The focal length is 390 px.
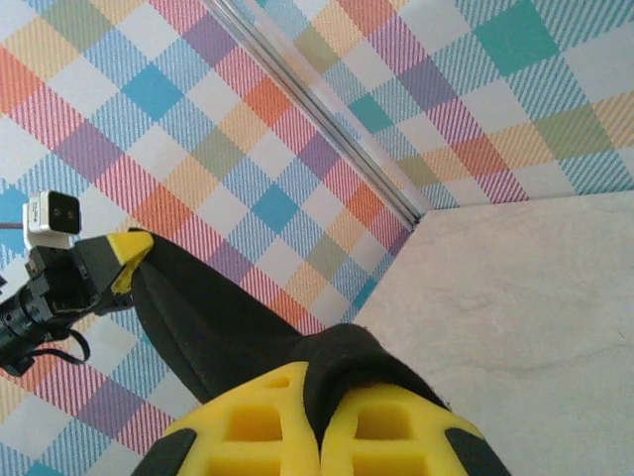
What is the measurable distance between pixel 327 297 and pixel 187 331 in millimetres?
688

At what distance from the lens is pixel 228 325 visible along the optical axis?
0.973 ft

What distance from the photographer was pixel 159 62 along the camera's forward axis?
78.4 centimetres

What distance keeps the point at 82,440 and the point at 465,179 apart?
0.905 m

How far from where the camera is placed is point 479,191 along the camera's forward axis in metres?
0.827

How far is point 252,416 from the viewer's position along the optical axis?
71 mm

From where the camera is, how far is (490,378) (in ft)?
1.809

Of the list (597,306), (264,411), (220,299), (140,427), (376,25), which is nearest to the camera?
(264,411)

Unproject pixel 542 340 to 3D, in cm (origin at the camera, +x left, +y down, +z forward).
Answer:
(-31.8, 14.0, 53.4)

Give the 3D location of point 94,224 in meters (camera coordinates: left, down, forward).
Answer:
(0.409, -0.028, 0.727)

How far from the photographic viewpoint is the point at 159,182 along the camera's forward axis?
78.1 cm

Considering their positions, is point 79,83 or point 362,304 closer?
point 79,83

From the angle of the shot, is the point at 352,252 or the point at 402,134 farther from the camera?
the point at 352,252

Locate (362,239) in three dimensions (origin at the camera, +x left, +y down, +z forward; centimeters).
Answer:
(-12.8, 0.0, 100.5)

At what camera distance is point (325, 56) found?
0.795 metres

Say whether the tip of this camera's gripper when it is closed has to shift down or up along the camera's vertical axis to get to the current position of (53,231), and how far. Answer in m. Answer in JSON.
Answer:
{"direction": "up", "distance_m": 0.043}

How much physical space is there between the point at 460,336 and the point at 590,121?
379mm

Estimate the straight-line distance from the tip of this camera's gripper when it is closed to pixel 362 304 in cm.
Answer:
92.7

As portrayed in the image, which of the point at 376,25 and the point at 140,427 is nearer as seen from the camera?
the point at 376,25

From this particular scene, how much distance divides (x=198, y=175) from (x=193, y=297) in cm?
54.1

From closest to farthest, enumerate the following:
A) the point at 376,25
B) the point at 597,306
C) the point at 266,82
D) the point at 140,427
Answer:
1. the point at 597,306
2. the point at 376,25
3. the point at 140,427
4. the point at 266,82

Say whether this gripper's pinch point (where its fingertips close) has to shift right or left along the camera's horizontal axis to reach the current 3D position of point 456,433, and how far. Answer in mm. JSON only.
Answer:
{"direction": "right", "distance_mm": 21}

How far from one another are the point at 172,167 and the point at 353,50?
1.389 feet

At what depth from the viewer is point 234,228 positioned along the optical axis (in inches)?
33.44

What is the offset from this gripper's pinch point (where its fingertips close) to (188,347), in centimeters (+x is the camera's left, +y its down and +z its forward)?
(8.8, 4.1, 18.0)

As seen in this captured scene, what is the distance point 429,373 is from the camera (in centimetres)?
63.8

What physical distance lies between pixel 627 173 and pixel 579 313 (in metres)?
0.243
